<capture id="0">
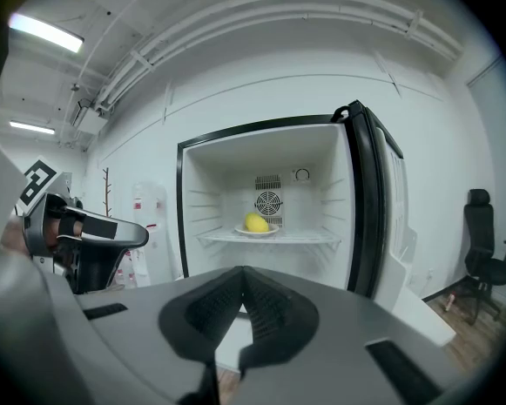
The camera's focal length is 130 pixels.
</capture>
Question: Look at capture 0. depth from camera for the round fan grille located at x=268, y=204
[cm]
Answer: 44.9 cm

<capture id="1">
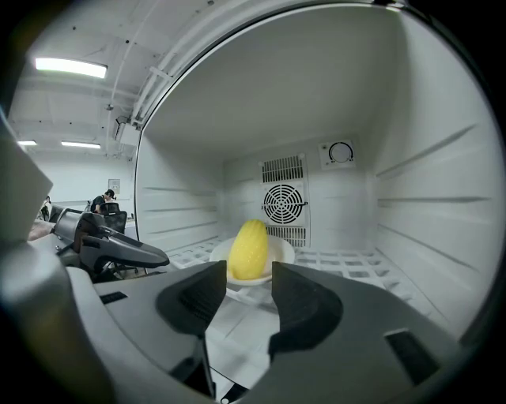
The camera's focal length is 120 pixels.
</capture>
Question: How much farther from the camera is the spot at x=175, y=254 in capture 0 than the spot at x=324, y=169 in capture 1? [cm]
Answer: 96.1 cm

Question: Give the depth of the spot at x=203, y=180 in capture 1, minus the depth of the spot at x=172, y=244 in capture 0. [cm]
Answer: -89.0 cm

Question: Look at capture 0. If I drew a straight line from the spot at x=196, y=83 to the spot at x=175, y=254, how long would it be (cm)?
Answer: 190.6 cm

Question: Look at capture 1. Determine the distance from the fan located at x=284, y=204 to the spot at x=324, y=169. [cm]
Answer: 10.1 cm

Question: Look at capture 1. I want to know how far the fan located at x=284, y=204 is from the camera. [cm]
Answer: 23.2 cm

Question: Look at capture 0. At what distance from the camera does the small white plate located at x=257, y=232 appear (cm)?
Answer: 32.3 cm

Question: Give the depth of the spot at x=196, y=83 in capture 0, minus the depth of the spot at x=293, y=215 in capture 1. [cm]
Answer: 89.9 cm

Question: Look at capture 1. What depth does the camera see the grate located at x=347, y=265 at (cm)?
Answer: 12.7 cm

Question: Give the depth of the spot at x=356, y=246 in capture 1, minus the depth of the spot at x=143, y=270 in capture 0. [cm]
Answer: -76.7 cm

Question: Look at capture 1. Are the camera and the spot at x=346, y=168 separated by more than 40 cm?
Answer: no

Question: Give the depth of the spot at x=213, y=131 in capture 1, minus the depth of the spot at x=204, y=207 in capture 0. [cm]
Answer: -18.5 cm

